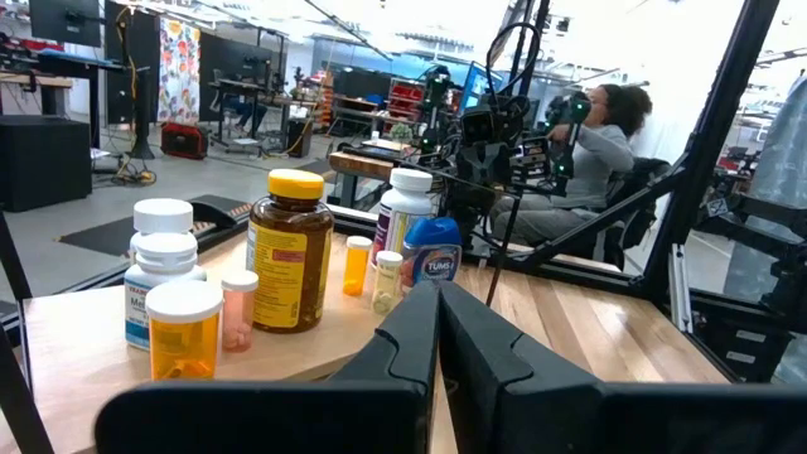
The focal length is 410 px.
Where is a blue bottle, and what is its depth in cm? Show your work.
Position in the image: (433, 241)
Endpoints: (402, 254), (460, 254)
Size in the image = 460 - 402 = 58 px
True size ≈ 6.9 cm
Depth = focal length * true size / size in the image = 410 * 6.9 / 58 = 48.8 cm
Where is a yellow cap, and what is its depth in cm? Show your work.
Position in the image: (293, 183)
Endpoints: (269, 184), (323, 184)
Size in the image = 323 - 269 = 54 px
True size ≈ 4.5 cm
Depth = focal length * true size / size in the image = 410 * 4.5 / 54 = 34.2 cm
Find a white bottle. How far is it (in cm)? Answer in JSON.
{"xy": [167, 250], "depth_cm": 29.4}
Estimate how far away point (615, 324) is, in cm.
61.6
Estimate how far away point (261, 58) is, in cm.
503.1
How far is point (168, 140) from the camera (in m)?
4.666
